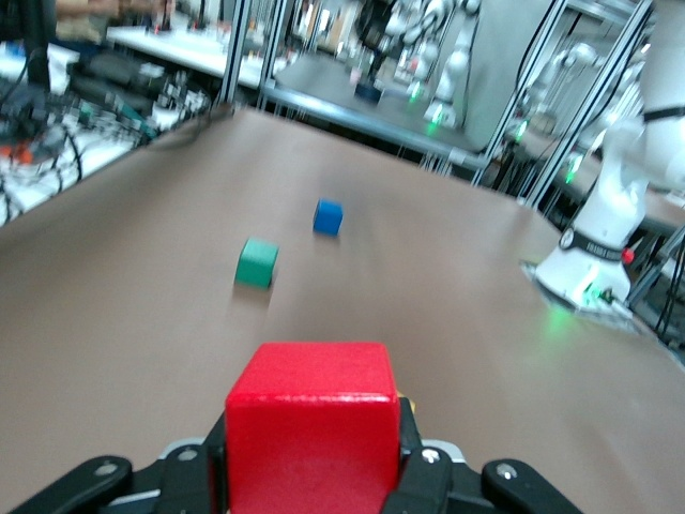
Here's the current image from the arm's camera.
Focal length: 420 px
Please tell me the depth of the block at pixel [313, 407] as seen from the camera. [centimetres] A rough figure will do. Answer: 11 cm from the camera.
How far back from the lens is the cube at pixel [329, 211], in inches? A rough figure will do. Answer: Close to 32 in.
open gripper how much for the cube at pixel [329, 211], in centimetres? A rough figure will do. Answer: It measures about 5 cm.
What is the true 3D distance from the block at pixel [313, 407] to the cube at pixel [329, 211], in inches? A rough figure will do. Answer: Looks like 28 in.
